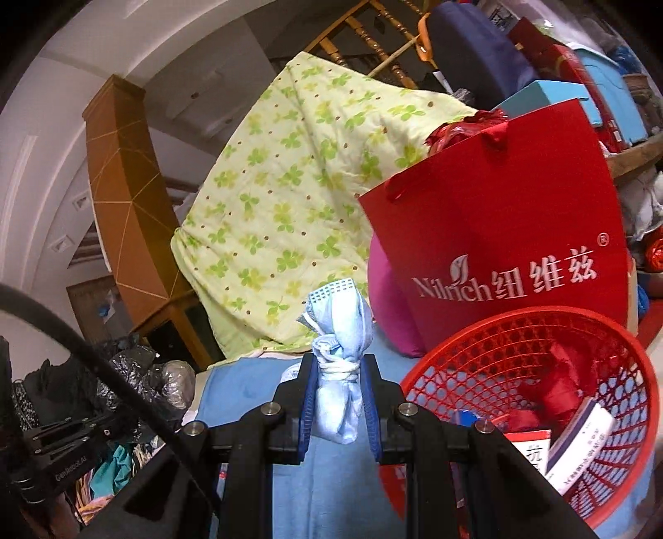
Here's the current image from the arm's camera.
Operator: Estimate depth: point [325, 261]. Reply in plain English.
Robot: The camera is separated from point [325, 261] by 108.5 centimetres.
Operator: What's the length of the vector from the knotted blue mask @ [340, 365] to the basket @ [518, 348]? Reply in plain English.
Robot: The vector from the knotted blue mask @ [340, 365] to the basket @ [518, 348] has a length of 22.2 centimetres.
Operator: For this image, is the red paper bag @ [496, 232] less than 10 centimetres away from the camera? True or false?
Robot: False.
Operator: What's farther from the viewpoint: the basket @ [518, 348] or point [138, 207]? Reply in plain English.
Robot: Checking the basket @ [518, 348] against point [138, 207], the farther from the camera turns out to be point [138, 207].
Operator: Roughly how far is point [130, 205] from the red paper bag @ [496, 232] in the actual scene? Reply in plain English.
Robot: The distance from point [130, 205] to the red paper bag @ [496, 232] is 148.5 centimetres.
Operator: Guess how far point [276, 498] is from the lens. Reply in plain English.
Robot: Looking through the camera, point [276, 498] is about 28.2 centimetres away.
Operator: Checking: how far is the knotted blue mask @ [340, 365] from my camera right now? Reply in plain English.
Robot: The estimated depth of the knotted blue mask @ [340, 365] from the camera is 12.1 centimetres.
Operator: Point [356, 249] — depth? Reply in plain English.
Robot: The estimated depth of point [356, 249] from the camera is 103.8 centimetres.
